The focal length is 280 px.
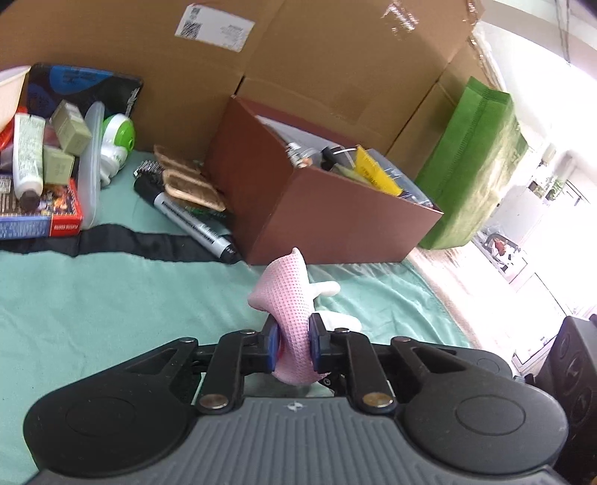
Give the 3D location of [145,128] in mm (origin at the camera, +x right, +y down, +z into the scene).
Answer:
(-177, -148, 270)

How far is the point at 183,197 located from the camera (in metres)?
0.214

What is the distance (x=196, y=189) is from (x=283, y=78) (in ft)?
0.636

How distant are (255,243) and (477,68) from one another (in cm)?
62.4

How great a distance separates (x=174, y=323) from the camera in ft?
0.554

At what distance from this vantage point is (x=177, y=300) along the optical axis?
184 mm

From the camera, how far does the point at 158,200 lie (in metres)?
0.236

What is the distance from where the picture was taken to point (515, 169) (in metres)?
0.526

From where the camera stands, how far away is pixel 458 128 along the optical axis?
1.411 ft

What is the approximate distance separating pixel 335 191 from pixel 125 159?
0.214 meters

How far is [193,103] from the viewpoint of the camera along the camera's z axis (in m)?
0.278

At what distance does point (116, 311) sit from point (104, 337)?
21 millimetres

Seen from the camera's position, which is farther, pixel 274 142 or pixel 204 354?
pixel 274 142

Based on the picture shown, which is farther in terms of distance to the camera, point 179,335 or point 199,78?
point 199,78

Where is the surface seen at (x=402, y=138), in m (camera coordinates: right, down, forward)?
(0.217, -0.232, 0.494)

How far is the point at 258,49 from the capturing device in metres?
0.259

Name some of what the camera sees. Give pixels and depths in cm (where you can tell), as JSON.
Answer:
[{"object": "black marker", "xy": [190, 220], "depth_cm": 23.4}, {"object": "green cloth", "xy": [112, 299], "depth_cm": 15.2}, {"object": "tube", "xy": [26, 157]}, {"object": "knitted work glove", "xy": [287, 295], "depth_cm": 14.2}, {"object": "brown open box", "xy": [328, 209], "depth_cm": 24.1}, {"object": "green bag", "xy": [474, 168], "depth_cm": 41.9}]

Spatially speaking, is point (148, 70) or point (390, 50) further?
point (390, 50)
